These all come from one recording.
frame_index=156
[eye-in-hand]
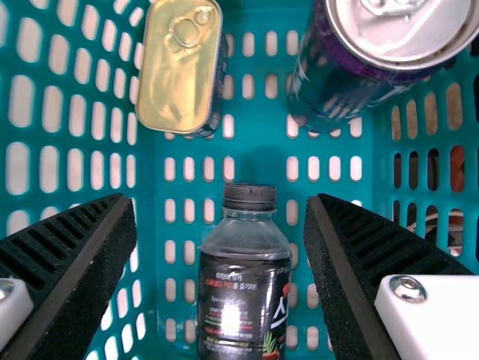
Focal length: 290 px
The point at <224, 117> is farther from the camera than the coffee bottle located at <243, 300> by 7.1 cm.
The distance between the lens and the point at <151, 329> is 26.0 cm.
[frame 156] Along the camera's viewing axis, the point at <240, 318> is 18.8 cm out.
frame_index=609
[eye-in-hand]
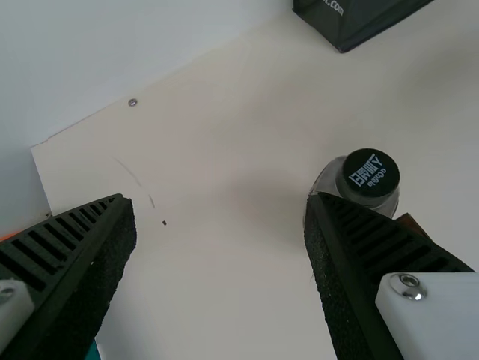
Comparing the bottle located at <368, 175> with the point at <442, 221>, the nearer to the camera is the bottle located at <368, 175>.
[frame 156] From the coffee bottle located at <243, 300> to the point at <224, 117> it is 15.0 cm.
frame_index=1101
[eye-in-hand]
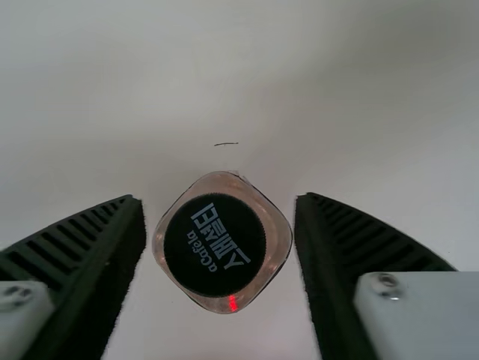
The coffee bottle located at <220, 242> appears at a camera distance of 10.8 cm.
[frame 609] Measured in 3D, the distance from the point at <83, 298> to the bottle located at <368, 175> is 18.1 cm.
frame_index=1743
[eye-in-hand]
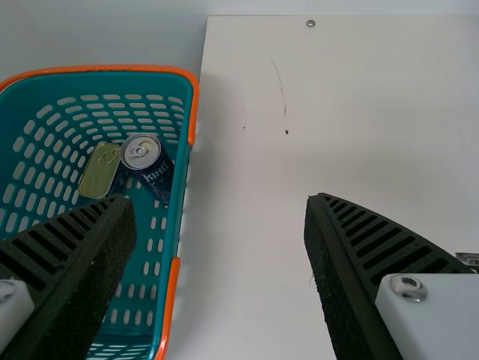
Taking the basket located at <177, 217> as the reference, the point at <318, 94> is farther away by 11.9 cm.
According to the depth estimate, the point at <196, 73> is 60.0 cm from the camera.
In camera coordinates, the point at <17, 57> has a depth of 50.0 cm.
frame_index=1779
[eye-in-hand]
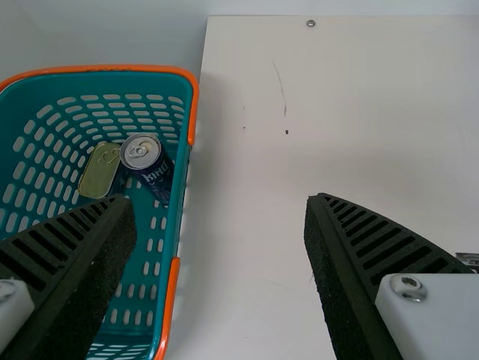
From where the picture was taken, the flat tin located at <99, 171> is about 49.0 cm away.
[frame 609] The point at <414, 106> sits 40.2 cm from the camera.
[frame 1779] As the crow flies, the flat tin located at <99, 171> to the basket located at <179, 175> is 24.9 cm.
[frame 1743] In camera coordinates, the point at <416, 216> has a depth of 34.4 cm.
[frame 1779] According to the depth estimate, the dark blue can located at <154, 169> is 37.9 cm from the camera.
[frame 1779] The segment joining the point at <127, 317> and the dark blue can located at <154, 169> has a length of 24.2 cm.
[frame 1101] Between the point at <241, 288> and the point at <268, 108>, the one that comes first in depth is the point at <241, 288>.
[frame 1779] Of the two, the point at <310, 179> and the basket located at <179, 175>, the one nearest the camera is the basket located at <179, 175>.
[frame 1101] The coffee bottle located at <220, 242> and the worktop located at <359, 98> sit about 25.0 cm from each other.
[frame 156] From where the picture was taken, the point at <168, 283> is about 26.7 cm away.
